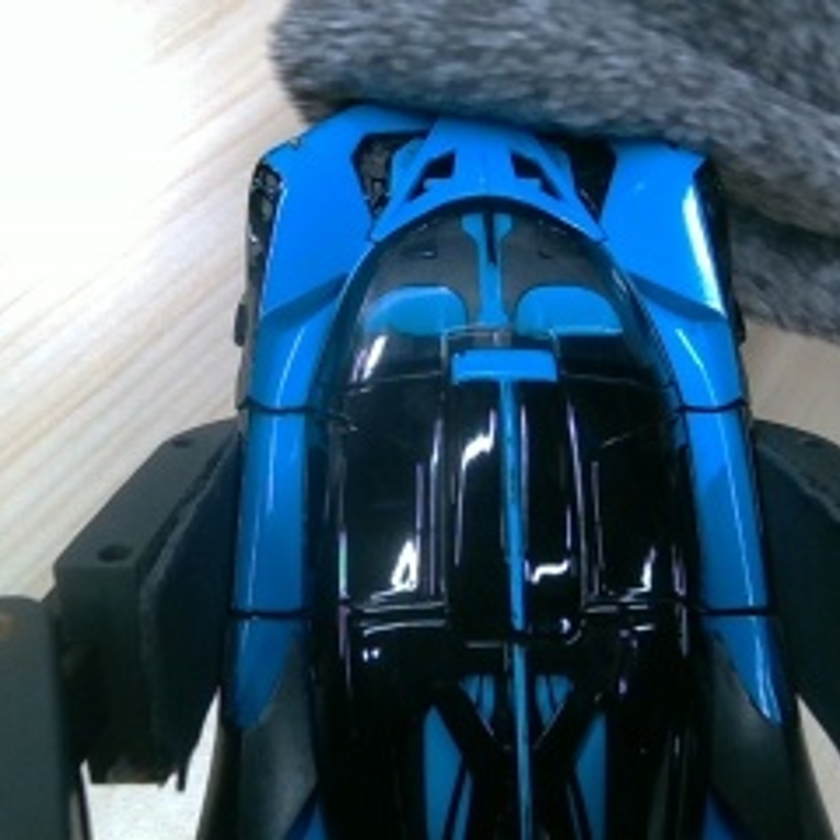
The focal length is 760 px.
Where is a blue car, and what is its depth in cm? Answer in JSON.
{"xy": [505, 677], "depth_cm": 6.5}
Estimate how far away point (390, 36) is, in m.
0.099
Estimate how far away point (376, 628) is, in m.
0.068
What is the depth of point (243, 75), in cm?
24.8
